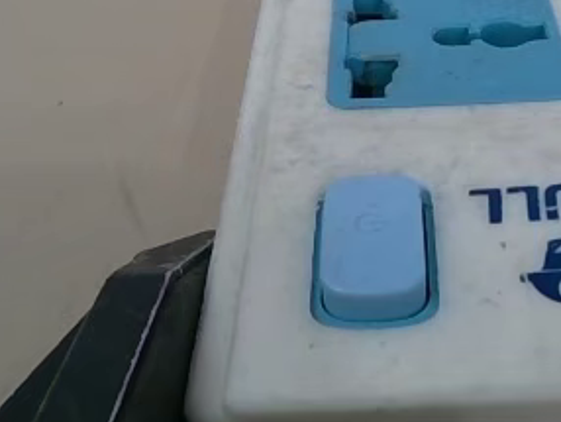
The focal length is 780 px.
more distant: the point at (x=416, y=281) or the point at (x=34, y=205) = the point at (x=34, y=205)
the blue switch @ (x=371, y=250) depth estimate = 7.5 cm
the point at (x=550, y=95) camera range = 9.1 cm
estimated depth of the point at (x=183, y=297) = 7.8 cm
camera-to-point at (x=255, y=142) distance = 9.3 cm
